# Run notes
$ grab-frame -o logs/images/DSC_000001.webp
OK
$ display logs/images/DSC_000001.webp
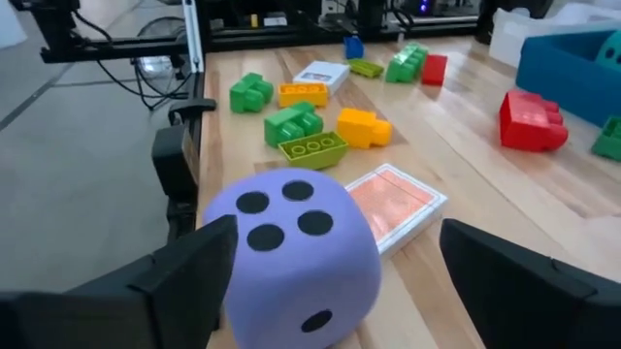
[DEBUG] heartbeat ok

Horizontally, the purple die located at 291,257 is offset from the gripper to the left.
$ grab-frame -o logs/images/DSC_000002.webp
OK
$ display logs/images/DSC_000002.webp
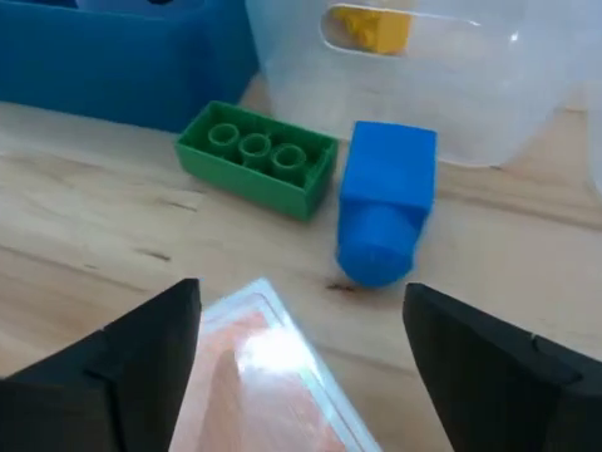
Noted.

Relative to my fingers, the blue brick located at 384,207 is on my right.
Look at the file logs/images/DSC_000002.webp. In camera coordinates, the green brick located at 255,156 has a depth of 0.171 m.
